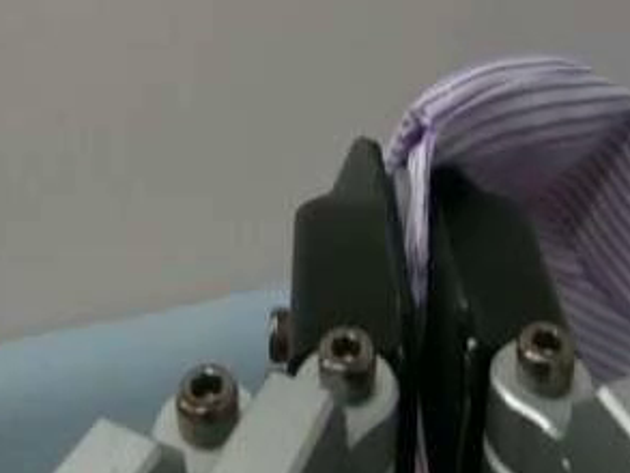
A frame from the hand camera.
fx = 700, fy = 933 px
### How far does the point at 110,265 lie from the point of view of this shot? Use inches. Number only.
27.7

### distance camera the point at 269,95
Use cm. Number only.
67.2

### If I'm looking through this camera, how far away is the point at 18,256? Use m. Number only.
0.708

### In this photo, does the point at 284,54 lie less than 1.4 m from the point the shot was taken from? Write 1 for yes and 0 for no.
1

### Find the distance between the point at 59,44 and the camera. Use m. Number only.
0.675

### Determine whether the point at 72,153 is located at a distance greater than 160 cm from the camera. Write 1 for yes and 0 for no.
0

